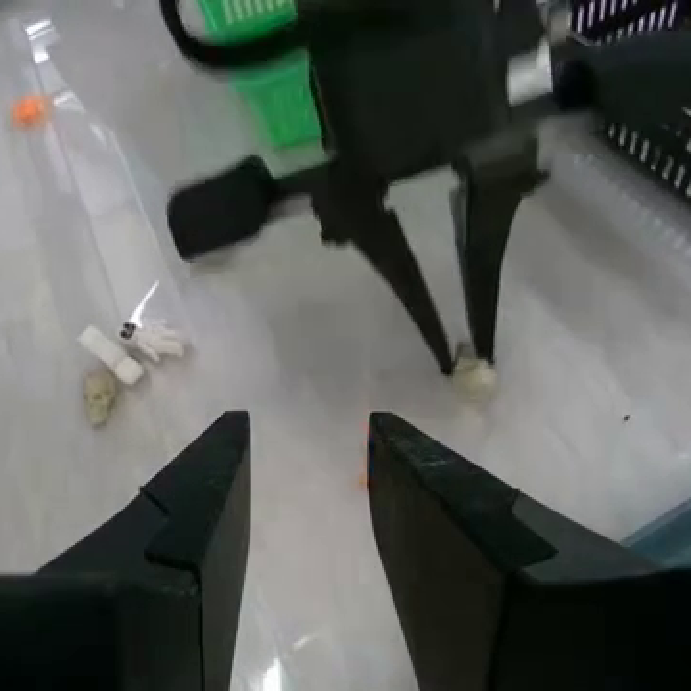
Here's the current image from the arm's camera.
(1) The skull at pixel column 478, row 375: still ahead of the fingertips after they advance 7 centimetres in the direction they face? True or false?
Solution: True
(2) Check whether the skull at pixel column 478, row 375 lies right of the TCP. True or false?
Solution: True
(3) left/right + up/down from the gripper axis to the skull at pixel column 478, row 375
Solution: Right by 7.9 centimetres, down by 4.8 centimetres
